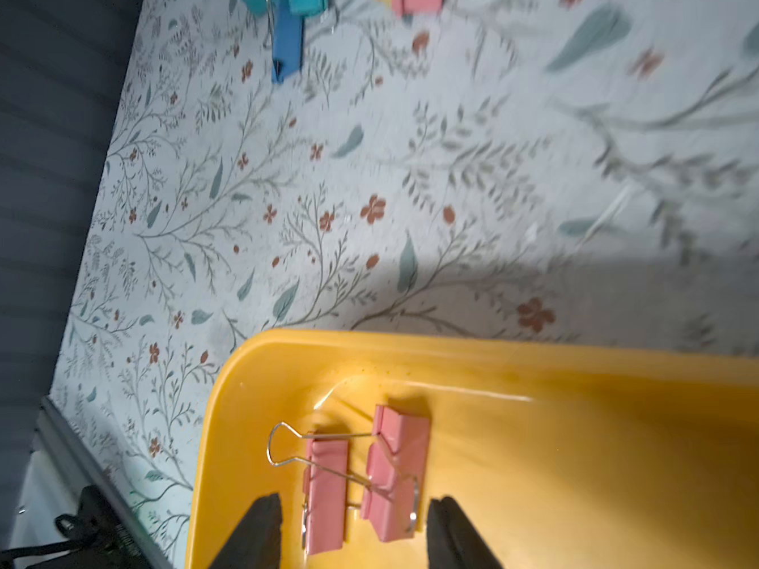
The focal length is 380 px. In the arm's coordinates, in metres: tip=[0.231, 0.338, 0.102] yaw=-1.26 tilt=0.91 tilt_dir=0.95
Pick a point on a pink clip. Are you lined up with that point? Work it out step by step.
Pink clip: at (394, 460)
Spot straight below the gripper: (484, 467)
Gap right in the picture ≈ -0.033 m
Gap up in the picture ≈ 0.001 m
Picture right, in the arm's axes = (cos(yaw), sin(yaw)) = (cos(-1.26), sin(-1.26)) = (0.306, -0.952)
Picture up, in the arm's axes = (-sin(yaw), cos(yaw)) = (0.952, 0.306)
Move = gap right × picture right + gap up × picture up = -0.033 × (0.306, -0.952) + 0.001 × (0.952, 0.306) = (-0.009, 0.032) m
Goal = tip + move = (0.231, 0.338) + (-0.009, 0.032) = (0.222, 0.370) m
Length of the move = √((-0.009)² + 0.032²) = 0.033 m
Lined up (within 0.02 m)? 0.033 ≥ 0.02, so no
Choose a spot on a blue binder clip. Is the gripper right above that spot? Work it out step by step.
Blue binder clip: at (285, 24)
Spot straight below the gripper: (484, 467)
Gap right in the picture ≈ -0.123 m
Gap up in the picture ≈ 0.273 m
Picture right, in the arm's axes = (cos(yaw), sin(yaw)) = (cos(-1.26), sin(-1.26)) = (0.306, -0.952)
Picture up, in the arm's axes = (-sin(yaw), cos(yaw)) = (0.952, 0.306)
Move = gap right × picture right + gap up × picture up = -0.123 × (0.306, -0.952) + 0.273 × (0.952, 0.306) = (0.222, 0.201) m
Goal = tip + move = (0.231, 0.338) + (0.222, 0.201) = (0.453, 0.539) m
Length of the move = √(0.222² + 0.201²) = 0.299 m
Lined up (within 0.02 m)? 0.299 ≥ 0.02, so no
